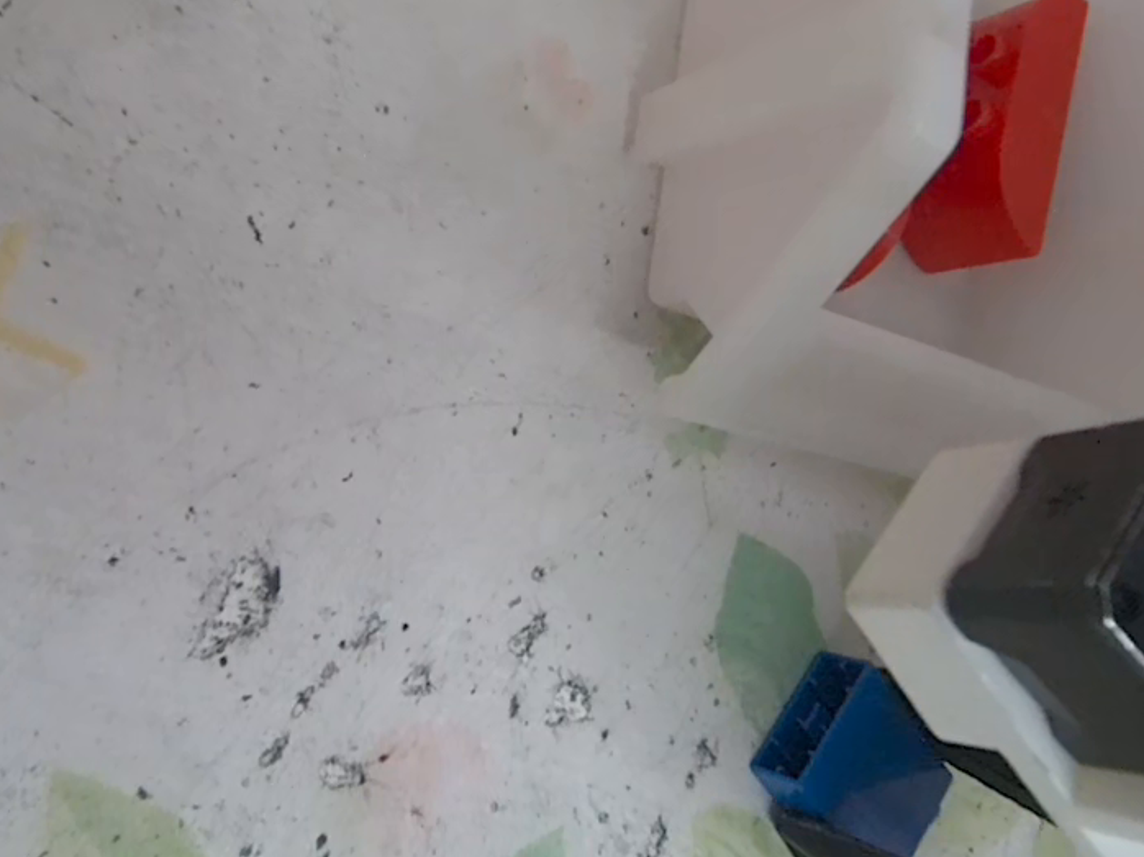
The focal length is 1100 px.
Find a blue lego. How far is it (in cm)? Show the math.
Pixel: (846, 761)
Opposite edges: (783, 709), (941, 804)
Span in the image = sqrt((941 - 783)**2 + (804 - 709)**2) = 184 px
Real span ~ 4.0 cm
Depth = focal length * real span / span in the image = 1100 * 4.0 / 184 = 23.9 cm
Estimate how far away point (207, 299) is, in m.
0.182
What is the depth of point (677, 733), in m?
0.225
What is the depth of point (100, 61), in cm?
17.6
